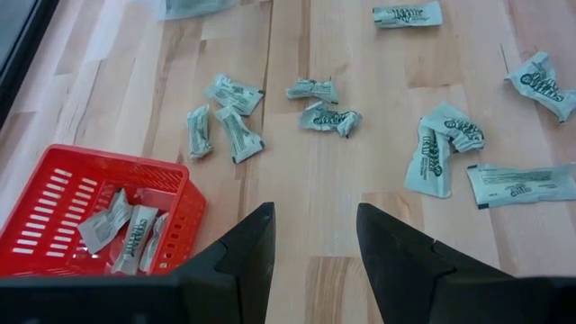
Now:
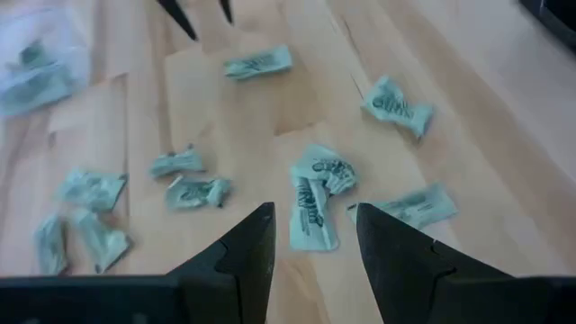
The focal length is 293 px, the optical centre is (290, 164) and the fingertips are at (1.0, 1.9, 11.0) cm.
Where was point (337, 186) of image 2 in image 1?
[464, 145]
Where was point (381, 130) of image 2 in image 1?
[520, 105]
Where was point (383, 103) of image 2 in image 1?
[532, 81]
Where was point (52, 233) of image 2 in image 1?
[202, 122]
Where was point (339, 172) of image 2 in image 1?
[470, 133]
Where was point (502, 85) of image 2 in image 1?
out of view
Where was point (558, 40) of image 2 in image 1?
out of view
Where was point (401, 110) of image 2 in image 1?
[550, 92]
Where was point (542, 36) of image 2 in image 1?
out of view
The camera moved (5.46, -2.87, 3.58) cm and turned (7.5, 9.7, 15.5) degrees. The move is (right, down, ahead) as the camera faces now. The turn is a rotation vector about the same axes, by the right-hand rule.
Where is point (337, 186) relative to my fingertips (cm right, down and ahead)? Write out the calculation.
Match in image 1: (464, 145)
Lens distortion: small
With the camera's turn undone = (464, 145) rotated by (-7.5, -9.7, -15.5) degrees = (397, 147)
Parallax in x = 397 - 337 = 60 px
Pixels from centre = 397 - 290 = 107 px
Depth = (focal length × move right - pixels from centre × move ahead) / parallax = (293 × 5.46 - 107 × 3.58) / 60 = (1599.78 - 383.06) / 60 = 1216.72 / 60 = 20.3 cm
Right of the camera = (x - centre x) × depth / focal length = (337 - 290) × 20.3 / 293 = 3.3 cm
Down from the camera = (y - centre y) × depth / focal length = (186 - 164) × 20.3 / 293 = 1.5 cm
Offset = (right, down, depth) - fingertips = (3.3, 1.5, 20.3) - (1.0, 1.9, 11.0) = (2.3, -0.4, 9.3) cm
Between the fingers? no
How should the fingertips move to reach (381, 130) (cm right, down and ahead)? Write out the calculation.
Match in image 1: (520, 105)
Lens distortion: small
With the camera's turn undone = (520, 105) rotated by (-7.5, -9.7, -15.5) degrees = (429, 102)
Parallax in x = 429 - 381 = 48 px
Pixels from centre = 429 - 290 = 139 px
Depth = (focal length × move right - pixels from centre × move ahead) / parallax = (293 × 5.46 - 139 × 3.58) / 48 = (1599.78 - 497.62) / 48 = 1102.16 / 48 = 23.0 cm
Right of the camera = (x - centre x) × depth / focal length = (381 - 290) × 23.0 / 293 = 7.1 cm
Down from the camera = (y - centre y) × depth / focal length = (130 - 164) × 23.0 / 293 = -2.7 cm
Offset = (right, down, depth) - fingertips = (7.1, -2.7, 23.0) - (1.0, 1.9, 11.0) = (6.1, -4.6, 12.0) cm
Between the fingers? no
